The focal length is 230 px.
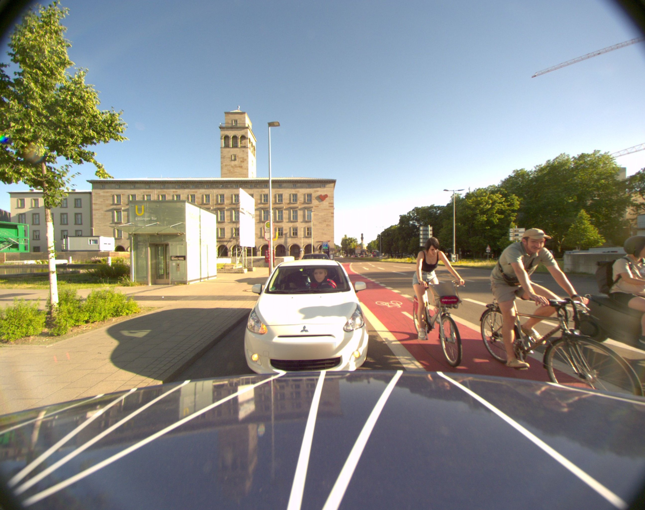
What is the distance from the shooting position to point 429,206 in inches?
2887

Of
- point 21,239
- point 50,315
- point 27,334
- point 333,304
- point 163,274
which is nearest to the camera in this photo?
point 333,304

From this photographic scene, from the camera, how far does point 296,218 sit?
64.5 metres

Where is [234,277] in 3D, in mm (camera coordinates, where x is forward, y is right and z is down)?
(16085, -6378, 1410)

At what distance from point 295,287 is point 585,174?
7997cm

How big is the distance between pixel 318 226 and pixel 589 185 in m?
64.0

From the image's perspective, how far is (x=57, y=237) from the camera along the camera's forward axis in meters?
58.3

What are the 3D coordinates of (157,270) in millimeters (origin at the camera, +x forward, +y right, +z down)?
(11889, -8749, 653)

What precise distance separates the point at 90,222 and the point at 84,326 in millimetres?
77534

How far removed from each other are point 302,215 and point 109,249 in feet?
133

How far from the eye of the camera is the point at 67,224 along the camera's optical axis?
58224mm

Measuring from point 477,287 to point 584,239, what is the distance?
2898 cm

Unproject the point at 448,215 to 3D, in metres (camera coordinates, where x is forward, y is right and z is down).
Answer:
(69.34, 38.20, -12.76)

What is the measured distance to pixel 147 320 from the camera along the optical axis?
5.78m

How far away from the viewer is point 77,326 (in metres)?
4.65

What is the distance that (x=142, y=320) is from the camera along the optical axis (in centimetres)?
569

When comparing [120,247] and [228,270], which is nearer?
[228,270]

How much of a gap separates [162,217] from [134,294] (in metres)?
3.95

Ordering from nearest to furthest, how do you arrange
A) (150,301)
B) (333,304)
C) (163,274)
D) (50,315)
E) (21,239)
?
(333,304) < (50,315) < (150,301) < (163,274) < (21,239)

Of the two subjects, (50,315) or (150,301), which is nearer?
(50,315)

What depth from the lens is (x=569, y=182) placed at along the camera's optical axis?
5230 centimetres

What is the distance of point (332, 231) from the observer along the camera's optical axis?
56.1 metres

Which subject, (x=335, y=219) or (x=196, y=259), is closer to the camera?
(x=196, y=259)
